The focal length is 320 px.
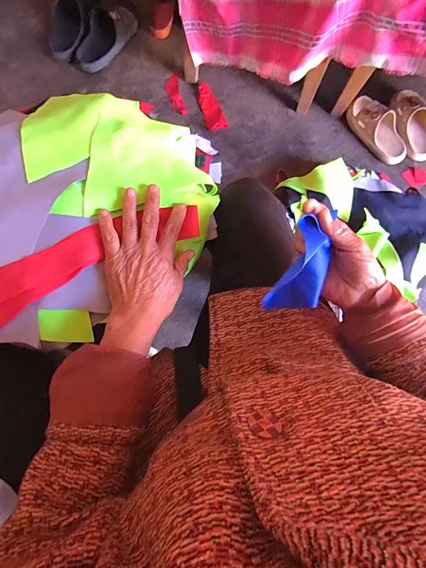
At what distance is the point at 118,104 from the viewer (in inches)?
17.12

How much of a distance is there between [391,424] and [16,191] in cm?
44.3

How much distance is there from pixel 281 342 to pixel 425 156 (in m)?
0.871

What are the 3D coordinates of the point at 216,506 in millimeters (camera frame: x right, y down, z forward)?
(2, 127, 183)

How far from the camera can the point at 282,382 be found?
0.944 feet

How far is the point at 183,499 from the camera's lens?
19.2 cm

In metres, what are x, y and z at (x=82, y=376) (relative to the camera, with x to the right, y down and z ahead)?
(-0.130, 0.092, 0.319)

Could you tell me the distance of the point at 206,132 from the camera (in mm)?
948

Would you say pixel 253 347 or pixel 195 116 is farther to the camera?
pixel 195 116

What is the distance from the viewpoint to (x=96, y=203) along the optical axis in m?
0.383

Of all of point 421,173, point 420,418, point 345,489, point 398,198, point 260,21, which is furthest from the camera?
point 421,173

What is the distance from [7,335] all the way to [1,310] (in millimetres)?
32

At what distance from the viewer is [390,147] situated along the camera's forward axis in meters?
0.919

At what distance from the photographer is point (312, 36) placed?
0.649m

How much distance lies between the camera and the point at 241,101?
38.55 inches

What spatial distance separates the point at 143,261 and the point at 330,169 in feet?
2.174

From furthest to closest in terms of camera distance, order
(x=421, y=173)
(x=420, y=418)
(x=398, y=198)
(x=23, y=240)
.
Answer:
(x=421, y=173) → (x=398, y=198) → (x=23, y=240) → (x=420, y=418)

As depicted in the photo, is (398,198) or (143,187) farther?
(398,198)

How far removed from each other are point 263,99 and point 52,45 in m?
0.659

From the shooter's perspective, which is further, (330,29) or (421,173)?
(421,173)

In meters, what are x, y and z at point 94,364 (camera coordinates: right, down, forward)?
(-0.120, 0.081, 0.325)

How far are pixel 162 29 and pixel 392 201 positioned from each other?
2.781 feet

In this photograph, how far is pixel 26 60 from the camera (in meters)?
1.004
